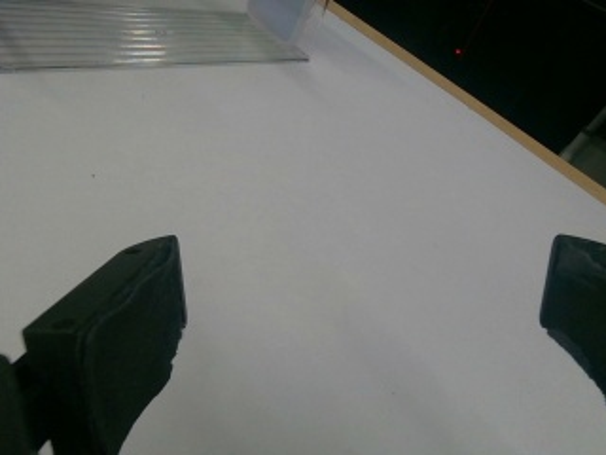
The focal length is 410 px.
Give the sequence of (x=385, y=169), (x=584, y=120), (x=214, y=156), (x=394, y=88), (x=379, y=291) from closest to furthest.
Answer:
1. (x=379, y=291)
2. (x=214, y=156)
3. (x=385, y=169)
4. (x=394, y=88)
5. (x=584, y=120)

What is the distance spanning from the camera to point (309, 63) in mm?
382

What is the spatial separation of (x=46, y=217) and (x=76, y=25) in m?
0.192

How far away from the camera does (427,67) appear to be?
52.9cm

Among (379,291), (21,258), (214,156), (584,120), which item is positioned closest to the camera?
(21,258)

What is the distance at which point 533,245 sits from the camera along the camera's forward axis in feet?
0.920

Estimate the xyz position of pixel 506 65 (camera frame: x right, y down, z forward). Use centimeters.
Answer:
(81.1, -64.5, 158.8)

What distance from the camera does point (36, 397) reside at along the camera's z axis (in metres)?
0.060

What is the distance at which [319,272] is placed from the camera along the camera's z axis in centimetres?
20.6

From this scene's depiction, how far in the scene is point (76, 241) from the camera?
7.05 inches

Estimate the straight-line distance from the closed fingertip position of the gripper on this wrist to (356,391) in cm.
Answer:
8.1

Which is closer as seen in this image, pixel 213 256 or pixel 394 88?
pixel 213 256

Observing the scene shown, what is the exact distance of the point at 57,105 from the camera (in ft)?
0.782

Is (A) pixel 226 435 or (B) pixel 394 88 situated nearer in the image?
(A) pixel 226 435

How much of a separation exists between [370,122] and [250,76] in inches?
4.04

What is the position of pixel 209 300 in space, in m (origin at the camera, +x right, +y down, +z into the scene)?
(-0.040, 0.031, 0.177)

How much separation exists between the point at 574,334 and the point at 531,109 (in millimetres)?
1729

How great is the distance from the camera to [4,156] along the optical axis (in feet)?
0.660

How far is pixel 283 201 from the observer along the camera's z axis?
23.5 centimetres

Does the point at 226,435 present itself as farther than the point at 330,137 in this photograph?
No

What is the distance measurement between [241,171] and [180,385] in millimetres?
130

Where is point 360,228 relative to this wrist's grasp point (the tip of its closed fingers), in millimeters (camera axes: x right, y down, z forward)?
(19, -8, 127)

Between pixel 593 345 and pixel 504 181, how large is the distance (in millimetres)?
289

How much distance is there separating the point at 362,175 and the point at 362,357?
0.446 ft

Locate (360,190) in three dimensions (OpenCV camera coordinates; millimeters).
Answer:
(38, -24, 265)

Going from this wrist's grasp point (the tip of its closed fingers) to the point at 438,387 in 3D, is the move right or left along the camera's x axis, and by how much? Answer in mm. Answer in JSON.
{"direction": "right", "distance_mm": 45}

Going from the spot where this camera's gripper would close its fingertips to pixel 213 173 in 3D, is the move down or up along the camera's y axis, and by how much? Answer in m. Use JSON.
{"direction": "up", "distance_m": 0.039}
